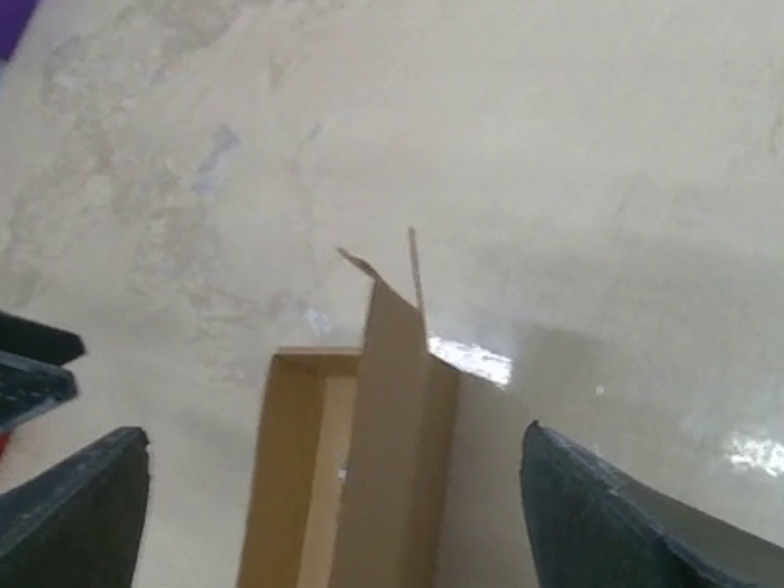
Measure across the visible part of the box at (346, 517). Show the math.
Actual size ≈ 10.8 cm
Edges: (250, 507), (438, 528)
Size in pixels = sqrt((438 - 250)^2 + (528 - 507)^2) = 189 px
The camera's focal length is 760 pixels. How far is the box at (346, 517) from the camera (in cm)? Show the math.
Distance from the camera = focal length * actual size / size in pixels = 760 * 10.8 / 189 = 43.4 cm
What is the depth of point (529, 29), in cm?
44.3
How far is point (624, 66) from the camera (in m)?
0.406
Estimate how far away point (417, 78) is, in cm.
48.0
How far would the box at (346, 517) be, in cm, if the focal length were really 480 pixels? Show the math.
Distance from the camera = focal length * actual size / size in pixels = 480 * 10.8 / 189 = 27.4 cm
